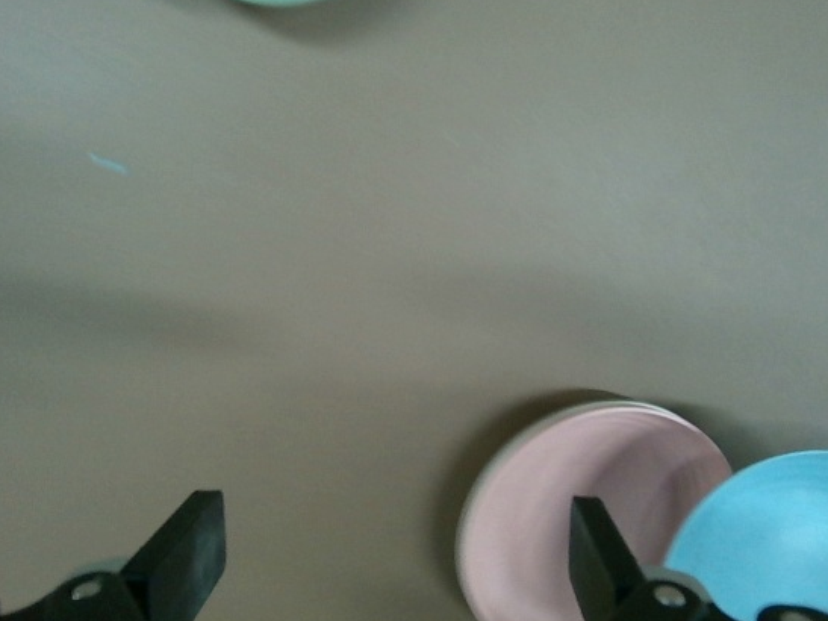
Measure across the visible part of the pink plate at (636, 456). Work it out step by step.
Real size ≈ 18.8 cm
Edge pixels: (469, 603), (682, 418)
Size in pixels = √((682 - 469)² + (603 - 418)²) = 282 px
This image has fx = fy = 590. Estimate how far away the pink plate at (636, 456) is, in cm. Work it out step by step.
Distance from the camera = focal length · real size / size in pixels = 590 · 18.8 / 282 = 39.3 cm
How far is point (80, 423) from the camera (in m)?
0.356
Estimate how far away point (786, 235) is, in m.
0.407
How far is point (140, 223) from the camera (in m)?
0.339
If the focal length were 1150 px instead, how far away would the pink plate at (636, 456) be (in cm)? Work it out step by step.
Distance from the camera = focal length · real size / size in pixels = 1150 · 18.8 / 282 = 76.7 cm
